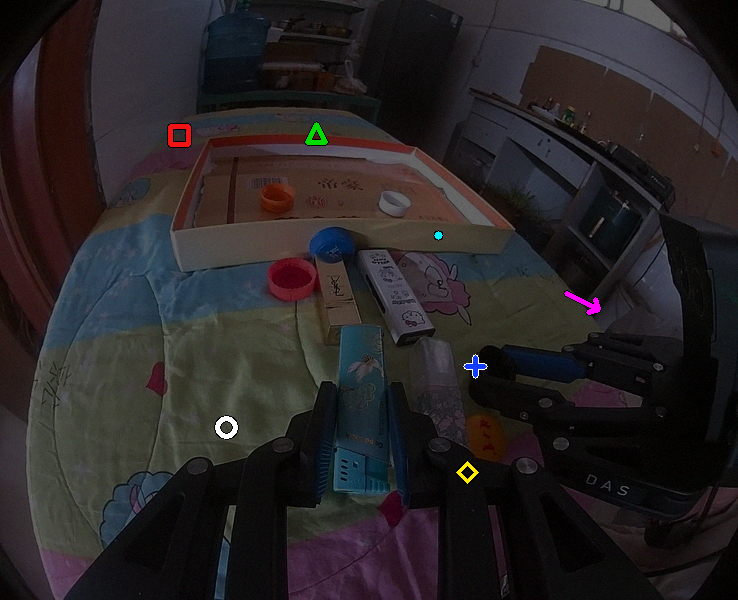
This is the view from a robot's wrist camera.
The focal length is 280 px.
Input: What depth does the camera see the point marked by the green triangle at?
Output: Estimated at 44.5 centimeters.
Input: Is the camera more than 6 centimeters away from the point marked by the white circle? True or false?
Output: true
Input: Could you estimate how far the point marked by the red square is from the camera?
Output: 37.4 centimeters.
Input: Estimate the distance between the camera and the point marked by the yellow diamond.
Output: 6.1 centimeters or so.
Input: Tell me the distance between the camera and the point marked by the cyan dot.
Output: 22.3 centimeters.
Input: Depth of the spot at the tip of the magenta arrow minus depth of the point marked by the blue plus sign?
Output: 87.2 centimeters farther.
